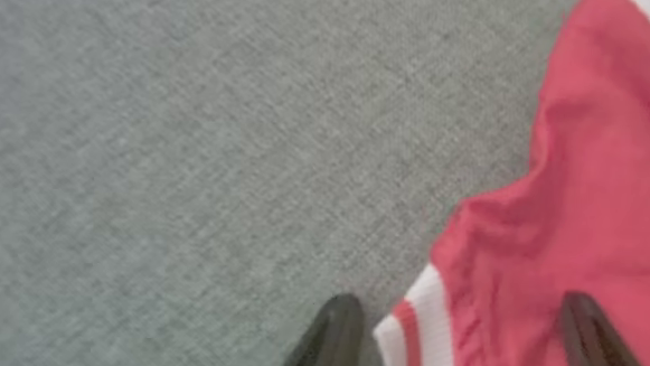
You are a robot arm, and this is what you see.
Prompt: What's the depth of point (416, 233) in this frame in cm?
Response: Measured from the camera, point (416, 233) is 11.0 cm away.

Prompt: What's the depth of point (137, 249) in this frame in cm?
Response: Measured from the camera, point (137, 249) is 11.0 cm away.

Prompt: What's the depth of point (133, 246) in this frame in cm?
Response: Measured from the camera, point (133, 246) is 11.0 cm away.

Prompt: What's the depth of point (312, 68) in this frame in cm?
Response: Measured from the camera, point (312, 68) is 12.9 cm away.

